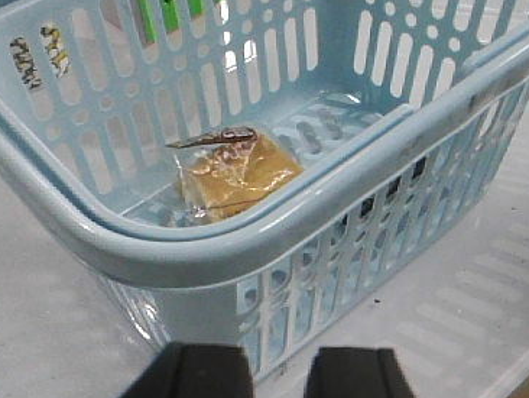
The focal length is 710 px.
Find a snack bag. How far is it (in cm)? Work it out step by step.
Location: (230, 168)
Edge pixels: (181, 186), (290, 155)
Size in pixels = sqrt((290 - 181)**2 + (186 - 155)**2) = 113 px
Physical size ~ 7.6 cm
Depth = focal length * physical size / size in pixels = 710 * 7.6 / 113 = 47.8 cm
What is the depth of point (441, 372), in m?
0.417
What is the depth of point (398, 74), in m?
0.542
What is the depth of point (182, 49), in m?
0.469
